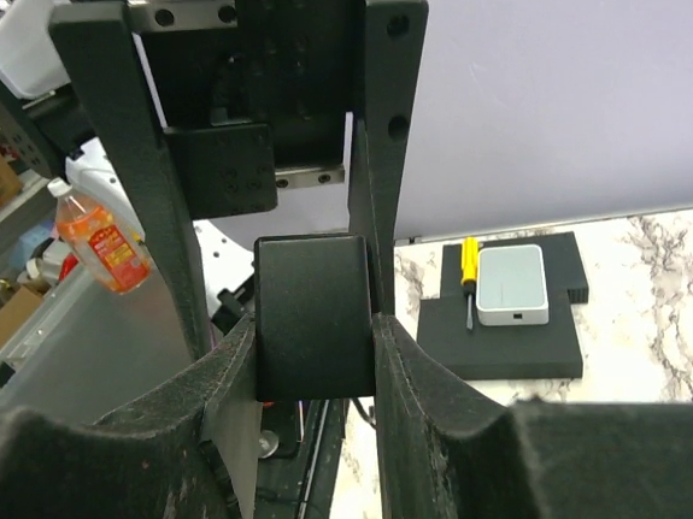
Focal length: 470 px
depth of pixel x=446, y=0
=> 53.5 cm.
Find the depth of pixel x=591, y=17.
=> 52.4 cm.
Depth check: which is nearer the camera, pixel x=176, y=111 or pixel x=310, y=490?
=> Pixel x=176, y=111.
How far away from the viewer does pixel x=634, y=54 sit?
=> 53.9 cm.
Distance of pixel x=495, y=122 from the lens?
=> 61.4 cm.
